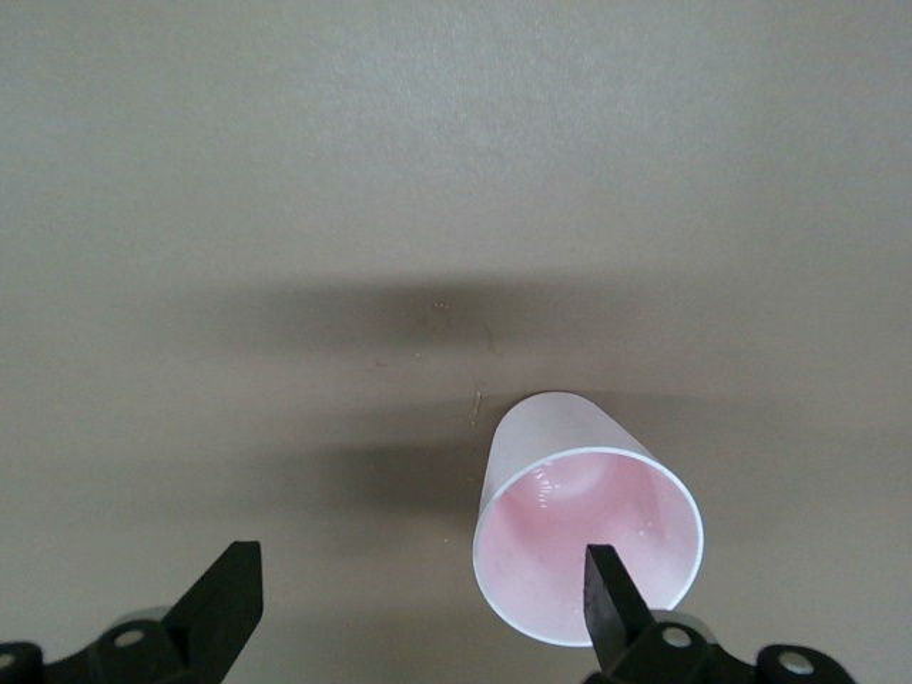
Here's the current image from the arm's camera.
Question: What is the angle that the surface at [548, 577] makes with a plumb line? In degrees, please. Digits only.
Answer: 16

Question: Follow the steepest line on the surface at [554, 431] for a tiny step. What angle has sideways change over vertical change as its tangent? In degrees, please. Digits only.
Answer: 6

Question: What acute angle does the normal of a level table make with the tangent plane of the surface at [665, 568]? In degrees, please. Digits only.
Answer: 6

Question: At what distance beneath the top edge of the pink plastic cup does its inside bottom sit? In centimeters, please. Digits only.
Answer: 7.5

